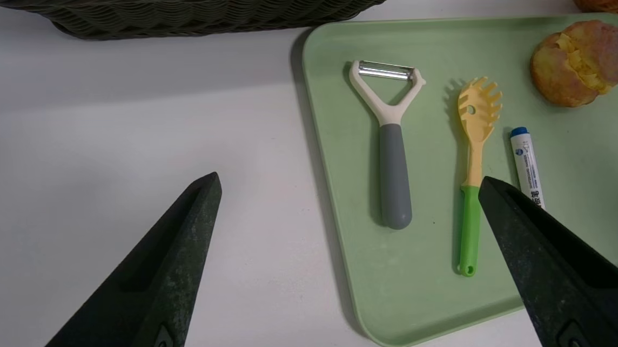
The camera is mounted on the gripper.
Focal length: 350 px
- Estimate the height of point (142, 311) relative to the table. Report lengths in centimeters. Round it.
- ~19 cm
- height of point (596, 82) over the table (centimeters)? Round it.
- ~4 cm
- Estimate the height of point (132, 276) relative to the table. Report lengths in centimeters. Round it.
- ~18 cm
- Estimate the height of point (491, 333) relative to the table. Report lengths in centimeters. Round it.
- ~0 cm
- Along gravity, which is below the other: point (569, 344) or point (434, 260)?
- point (434, 260)
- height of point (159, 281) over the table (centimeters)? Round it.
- ~18 cm
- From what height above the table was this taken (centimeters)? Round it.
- ~27 cm
